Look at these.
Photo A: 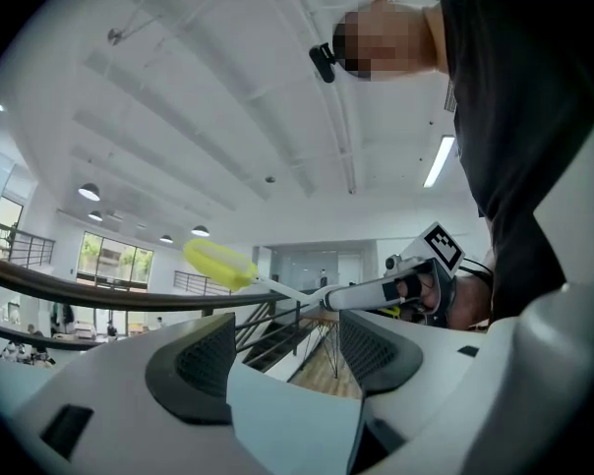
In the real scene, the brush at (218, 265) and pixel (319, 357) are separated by 8 feet, point to point.
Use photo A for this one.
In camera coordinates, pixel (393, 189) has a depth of 11 feet.
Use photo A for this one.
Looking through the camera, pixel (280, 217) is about 14 feet away.
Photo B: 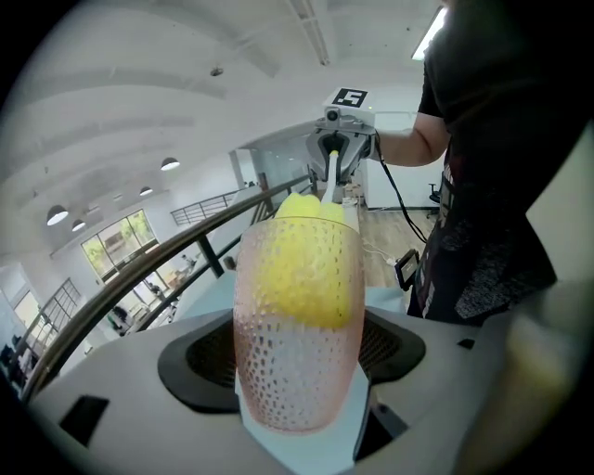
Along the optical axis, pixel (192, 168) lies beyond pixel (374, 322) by 12 feet.
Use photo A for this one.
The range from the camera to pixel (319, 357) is 6 feet.
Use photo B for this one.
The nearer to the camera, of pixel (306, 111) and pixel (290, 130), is pixel (306, 111).
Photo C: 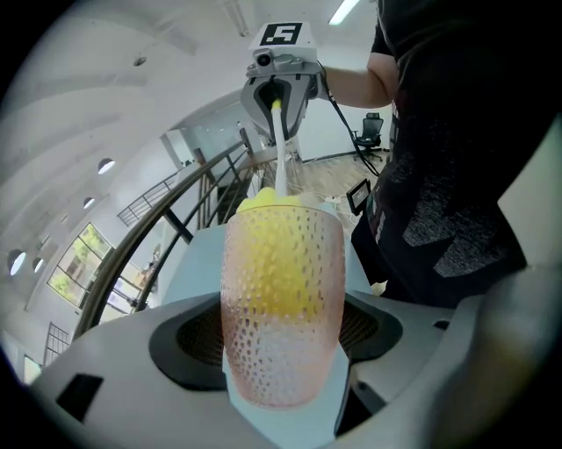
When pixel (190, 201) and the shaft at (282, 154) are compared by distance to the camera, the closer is the shaft at (282, 154).
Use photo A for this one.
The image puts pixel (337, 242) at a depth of 12 feet.
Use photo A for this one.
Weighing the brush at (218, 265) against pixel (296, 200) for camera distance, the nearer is the brush at (218, 265).
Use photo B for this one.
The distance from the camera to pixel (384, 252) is 6 feet.
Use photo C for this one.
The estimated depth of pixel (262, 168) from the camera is 11 feet.
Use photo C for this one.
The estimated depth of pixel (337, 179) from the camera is 8 feet.
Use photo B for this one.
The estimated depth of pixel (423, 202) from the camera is 9 feet.
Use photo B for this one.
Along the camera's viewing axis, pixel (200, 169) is 13 feet out.
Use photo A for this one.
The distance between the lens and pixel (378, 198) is 11 feet.
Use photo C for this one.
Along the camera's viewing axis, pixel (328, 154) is 11 feet out.
